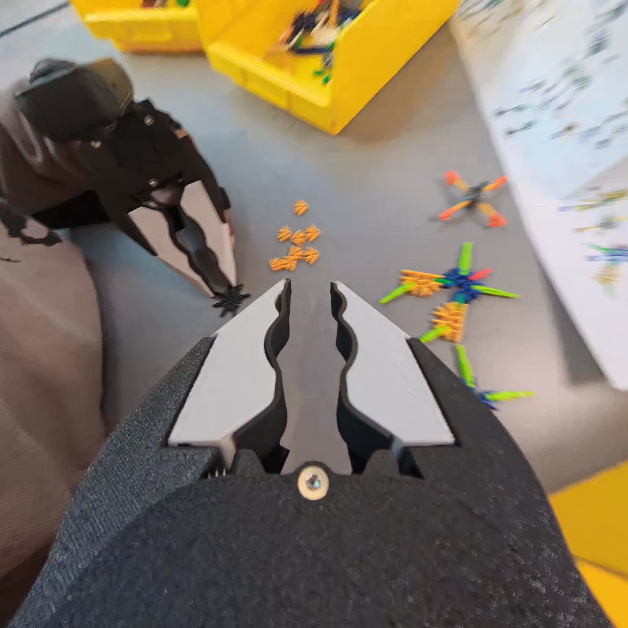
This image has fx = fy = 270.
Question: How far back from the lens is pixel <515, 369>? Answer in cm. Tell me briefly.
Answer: Maybe 23 centimetres.

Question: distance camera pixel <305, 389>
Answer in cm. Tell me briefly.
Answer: About 25 centimetres.

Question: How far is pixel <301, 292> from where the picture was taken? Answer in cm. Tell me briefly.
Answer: Maybe 28 centimetres.

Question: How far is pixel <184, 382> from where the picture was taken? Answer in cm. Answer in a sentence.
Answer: It's about 8 centimetres away.

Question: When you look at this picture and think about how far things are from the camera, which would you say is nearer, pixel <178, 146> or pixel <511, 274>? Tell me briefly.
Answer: Pixel <178, 146>, it seems.

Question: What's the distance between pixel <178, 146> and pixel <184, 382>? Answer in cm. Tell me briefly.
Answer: About 22 centimetres apart.

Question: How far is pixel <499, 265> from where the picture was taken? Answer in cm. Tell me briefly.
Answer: Maybe 26 centimetres.

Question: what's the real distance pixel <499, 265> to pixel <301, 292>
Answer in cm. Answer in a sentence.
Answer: I'd say 20 centimetres.

